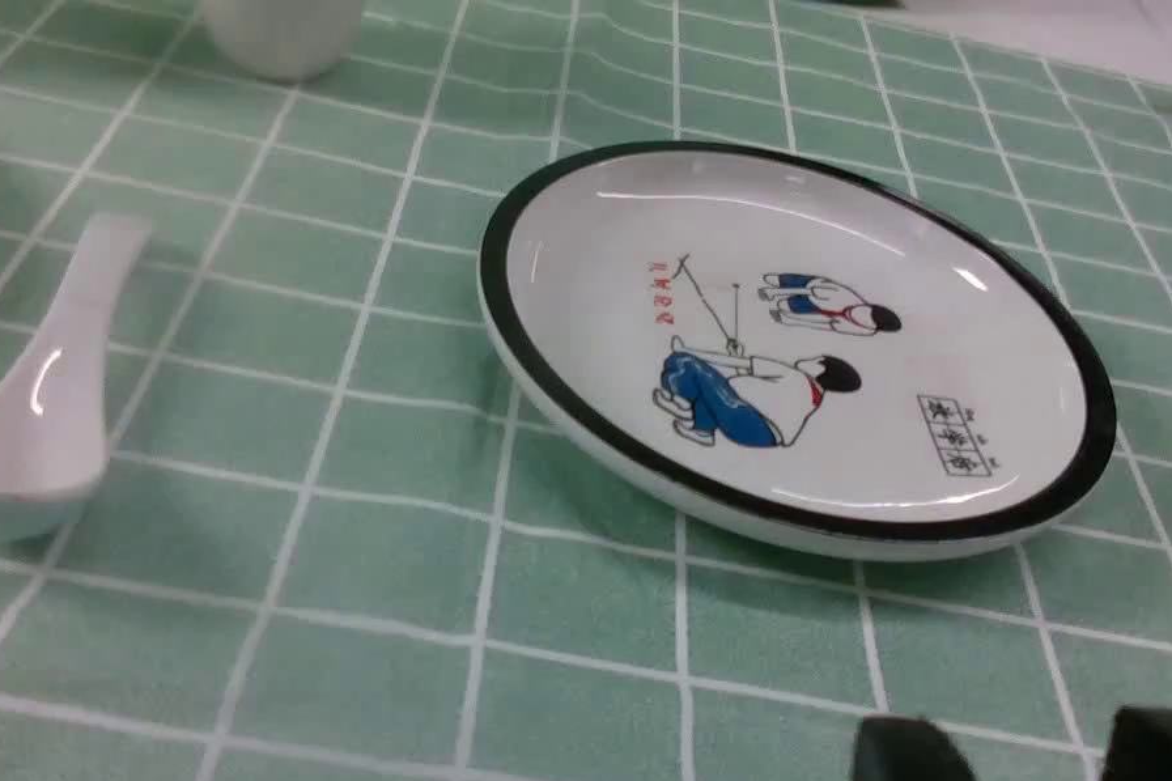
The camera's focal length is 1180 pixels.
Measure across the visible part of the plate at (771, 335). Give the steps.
Physical span ≈ 18.8 cm
Edge pixels: (481, 248), (1108, 457)
Apparent span = √((1108 − 481)² + (457 − 248)²) = 661 px
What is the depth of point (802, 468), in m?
0.33
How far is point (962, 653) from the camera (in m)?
0.30
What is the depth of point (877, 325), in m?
0.39
